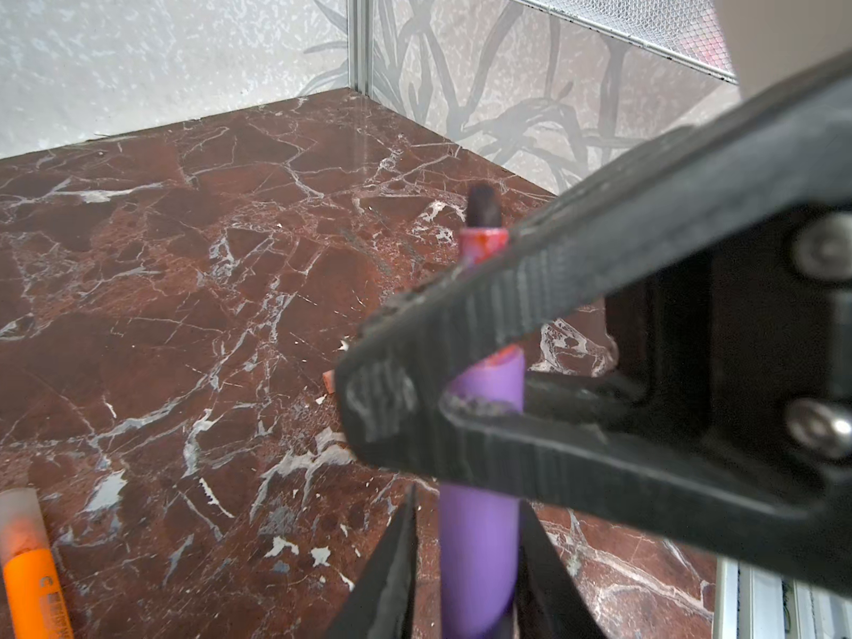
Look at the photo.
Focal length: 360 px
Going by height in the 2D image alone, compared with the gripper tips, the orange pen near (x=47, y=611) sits lower.
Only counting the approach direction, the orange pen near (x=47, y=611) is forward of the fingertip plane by 29 mm.
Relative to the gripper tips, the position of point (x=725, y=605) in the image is lower.
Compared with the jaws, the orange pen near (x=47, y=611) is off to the left.
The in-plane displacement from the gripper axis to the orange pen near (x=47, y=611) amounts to 187 mm to the left and 94 mm down.
